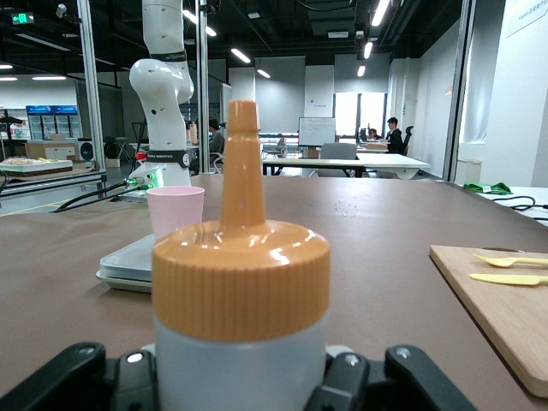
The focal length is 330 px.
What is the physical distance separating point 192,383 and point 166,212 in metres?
0.352

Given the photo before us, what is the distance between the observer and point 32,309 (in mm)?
372

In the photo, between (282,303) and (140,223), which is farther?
(140,223)

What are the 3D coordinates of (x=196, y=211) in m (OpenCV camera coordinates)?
(-0.105, 0.005, 0.437)

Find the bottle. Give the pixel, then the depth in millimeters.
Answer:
(241, 283), 84 millimeters

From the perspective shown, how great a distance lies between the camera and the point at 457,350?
1.024 feet

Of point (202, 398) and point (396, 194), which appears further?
point (396, 194)

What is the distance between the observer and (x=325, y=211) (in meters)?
0.886

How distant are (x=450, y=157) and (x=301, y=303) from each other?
1598 mm

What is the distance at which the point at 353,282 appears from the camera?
0.456 meters

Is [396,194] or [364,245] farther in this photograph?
[396,194]

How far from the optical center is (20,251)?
0.550m

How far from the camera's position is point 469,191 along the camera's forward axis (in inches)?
49.33

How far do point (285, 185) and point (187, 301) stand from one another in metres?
1.251

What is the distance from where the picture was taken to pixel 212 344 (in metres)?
0.086

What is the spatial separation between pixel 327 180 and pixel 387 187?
0.893ft

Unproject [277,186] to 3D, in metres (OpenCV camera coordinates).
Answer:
(0.006, -0.081, 1.302)

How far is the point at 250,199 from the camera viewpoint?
0.102 meters
